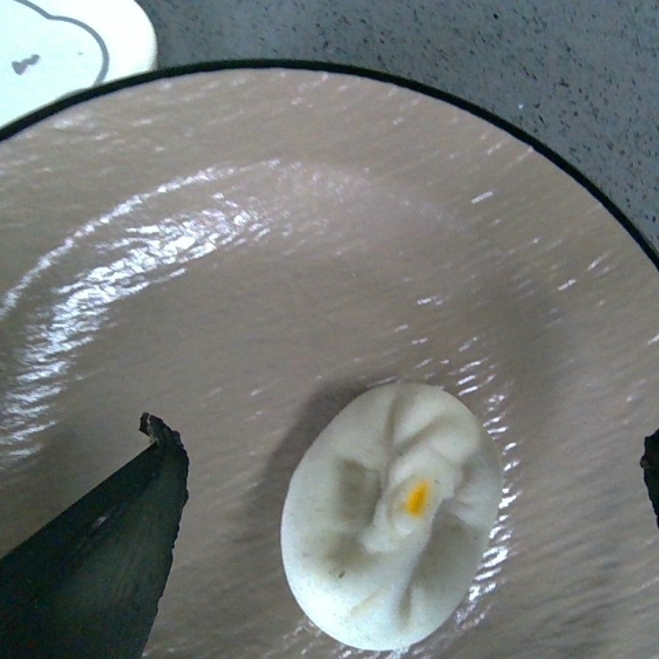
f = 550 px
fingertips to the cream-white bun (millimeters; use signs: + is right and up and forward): (-2, -20, 10)
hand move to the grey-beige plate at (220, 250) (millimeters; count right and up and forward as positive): (-48, 14, 68)
